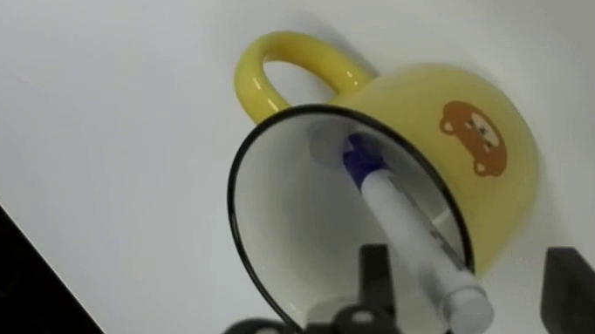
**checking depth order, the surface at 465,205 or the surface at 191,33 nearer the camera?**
the surface at 465,205

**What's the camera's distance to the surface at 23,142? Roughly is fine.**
48cm

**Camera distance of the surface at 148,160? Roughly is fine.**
40cm

